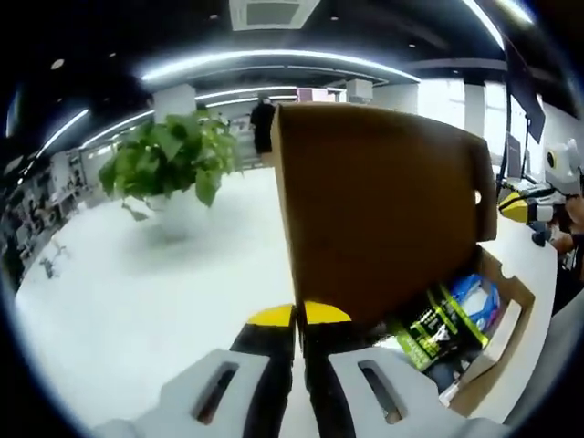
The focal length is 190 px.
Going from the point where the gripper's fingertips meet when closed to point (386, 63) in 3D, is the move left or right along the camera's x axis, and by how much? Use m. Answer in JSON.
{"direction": "right", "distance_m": 2.169}

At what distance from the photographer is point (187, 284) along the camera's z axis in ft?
0.95

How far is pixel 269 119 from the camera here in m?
2.49

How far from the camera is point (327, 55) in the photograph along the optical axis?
3.18 metres

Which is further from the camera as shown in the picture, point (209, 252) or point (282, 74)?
point (282, 74)

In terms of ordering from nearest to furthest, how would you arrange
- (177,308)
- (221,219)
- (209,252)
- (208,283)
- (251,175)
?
(177,308), (208,283), (209,252), (221,219), (251,175)

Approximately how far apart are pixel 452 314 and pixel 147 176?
20.63 inches

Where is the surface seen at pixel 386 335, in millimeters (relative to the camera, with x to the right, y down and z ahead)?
(96, 129, 167)

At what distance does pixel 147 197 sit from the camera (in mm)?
306

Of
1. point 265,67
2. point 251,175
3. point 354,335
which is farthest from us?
point 265,67

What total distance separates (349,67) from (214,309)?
5.98 meters

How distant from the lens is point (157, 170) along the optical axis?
28.7 cm

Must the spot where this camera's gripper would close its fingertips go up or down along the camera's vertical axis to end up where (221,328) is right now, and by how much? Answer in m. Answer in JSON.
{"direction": "down", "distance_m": 0.104}

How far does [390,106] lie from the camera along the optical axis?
504.6cm

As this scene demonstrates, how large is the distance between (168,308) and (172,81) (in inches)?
222.05

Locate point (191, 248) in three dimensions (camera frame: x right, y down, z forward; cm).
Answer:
(-24.3, 7.0, 38.2)

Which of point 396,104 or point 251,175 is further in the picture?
point 396,104

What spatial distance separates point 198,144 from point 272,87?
6.08m

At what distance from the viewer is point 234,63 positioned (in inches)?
132.51

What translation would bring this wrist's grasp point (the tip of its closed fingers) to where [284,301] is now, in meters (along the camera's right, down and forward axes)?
(-0.020, 0.074, 0.143)

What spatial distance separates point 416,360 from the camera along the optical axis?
0.12 m

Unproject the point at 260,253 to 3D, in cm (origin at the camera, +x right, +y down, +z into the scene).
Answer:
(-7.6, 7.0, 37.1)

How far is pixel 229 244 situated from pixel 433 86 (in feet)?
20.17

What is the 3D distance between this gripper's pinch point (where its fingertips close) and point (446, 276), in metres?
0.22

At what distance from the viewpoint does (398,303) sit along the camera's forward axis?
17.8 centimetres

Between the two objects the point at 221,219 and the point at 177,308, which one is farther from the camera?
the point at 221,219

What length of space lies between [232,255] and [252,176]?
552 millimetres
